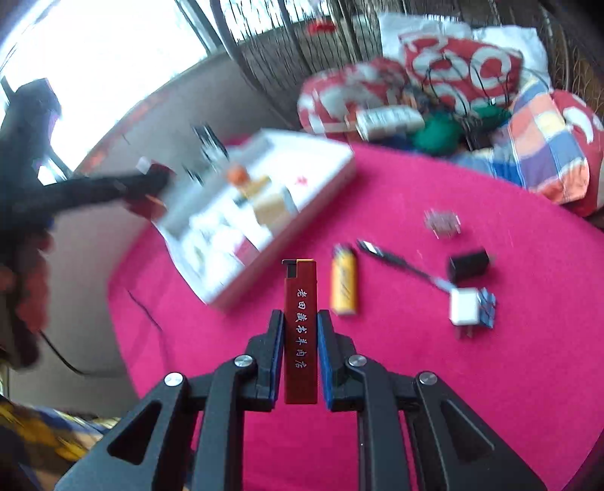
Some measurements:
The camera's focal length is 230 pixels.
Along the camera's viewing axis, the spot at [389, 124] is 36.3cm out.
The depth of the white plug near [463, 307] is 17.0cm.
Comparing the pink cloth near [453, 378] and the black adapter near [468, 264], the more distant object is the black adapter.
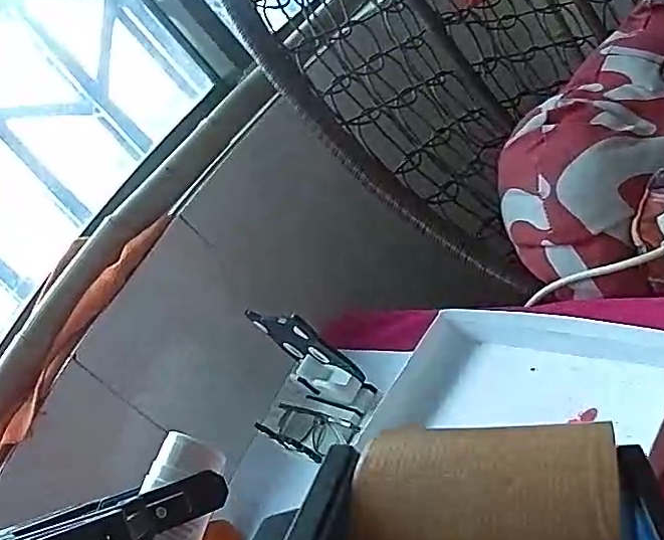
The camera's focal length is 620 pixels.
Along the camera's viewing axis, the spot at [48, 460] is 59.2cm out.
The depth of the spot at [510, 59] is 69.8cm.
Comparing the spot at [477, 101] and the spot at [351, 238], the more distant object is the spot at [351, 238].
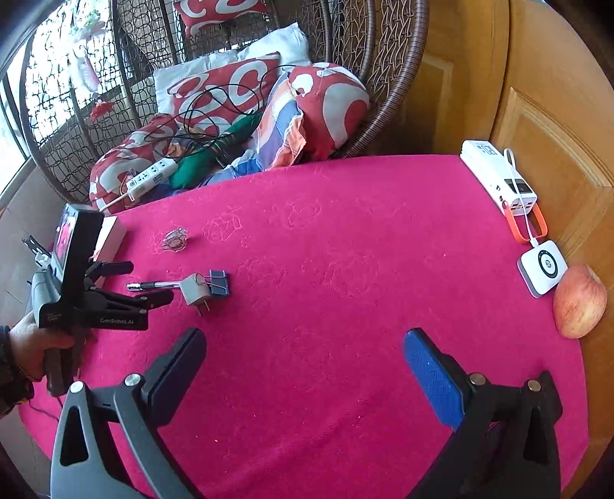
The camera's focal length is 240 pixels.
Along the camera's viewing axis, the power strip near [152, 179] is 42.2cm out.
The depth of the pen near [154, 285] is 28.0cm.
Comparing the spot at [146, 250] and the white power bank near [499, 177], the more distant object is the spot at [146, 250].
